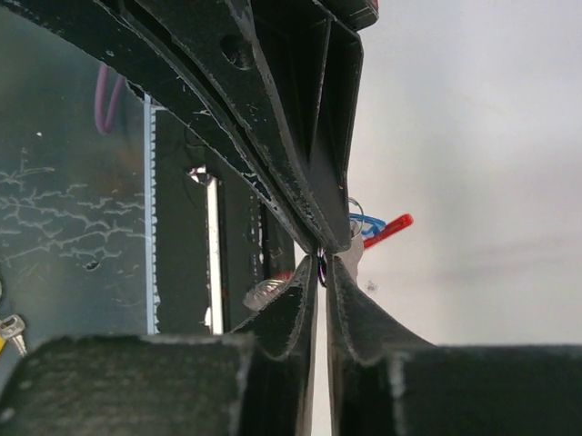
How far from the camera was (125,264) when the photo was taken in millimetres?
445

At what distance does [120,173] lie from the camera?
1.510 feet

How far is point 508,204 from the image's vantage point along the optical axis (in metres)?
0.46

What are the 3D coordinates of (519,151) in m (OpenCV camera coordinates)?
(0.286, -0.084, 0.465)

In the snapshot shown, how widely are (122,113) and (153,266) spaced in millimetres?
183

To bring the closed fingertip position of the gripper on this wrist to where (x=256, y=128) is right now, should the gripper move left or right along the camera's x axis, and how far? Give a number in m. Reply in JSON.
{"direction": "left", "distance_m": 0.021}

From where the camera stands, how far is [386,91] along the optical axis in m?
0.48

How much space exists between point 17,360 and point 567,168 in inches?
26.22

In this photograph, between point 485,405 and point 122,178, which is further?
point 122,178

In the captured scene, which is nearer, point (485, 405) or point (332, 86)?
point (485, 405)

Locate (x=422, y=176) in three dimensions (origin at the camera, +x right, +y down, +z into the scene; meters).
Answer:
(0.159, -0.050, 0.462)

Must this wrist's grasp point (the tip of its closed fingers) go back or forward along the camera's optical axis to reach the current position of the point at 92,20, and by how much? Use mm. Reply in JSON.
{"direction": "back", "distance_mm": 55}

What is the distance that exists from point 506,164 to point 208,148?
0.36 meters

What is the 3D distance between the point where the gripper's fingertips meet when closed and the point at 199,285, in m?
0.32

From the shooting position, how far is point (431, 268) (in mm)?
446

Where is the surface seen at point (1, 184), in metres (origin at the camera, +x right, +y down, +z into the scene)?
(-0.318, -0.037, 0.458)

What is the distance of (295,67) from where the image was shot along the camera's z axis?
0.426 feet

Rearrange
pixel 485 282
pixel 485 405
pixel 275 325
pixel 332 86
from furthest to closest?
pixel 485 282 → pixel 332 86 → pixel 275 325 → pixel 485 405

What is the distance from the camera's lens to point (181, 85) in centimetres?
11.0

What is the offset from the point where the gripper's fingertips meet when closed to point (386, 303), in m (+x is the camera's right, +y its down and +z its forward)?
(0.097, 0.081, 0.292)

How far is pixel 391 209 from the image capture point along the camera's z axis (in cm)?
45.8

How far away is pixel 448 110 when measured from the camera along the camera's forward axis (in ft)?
1.56

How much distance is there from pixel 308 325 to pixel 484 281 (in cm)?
42.7

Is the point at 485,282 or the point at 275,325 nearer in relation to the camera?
the point at 275,325

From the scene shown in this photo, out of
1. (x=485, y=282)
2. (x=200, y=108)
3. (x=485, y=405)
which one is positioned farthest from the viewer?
(x=485, y=282)

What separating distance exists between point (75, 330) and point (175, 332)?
10.5 cm

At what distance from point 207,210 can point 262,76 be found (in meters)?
0.36
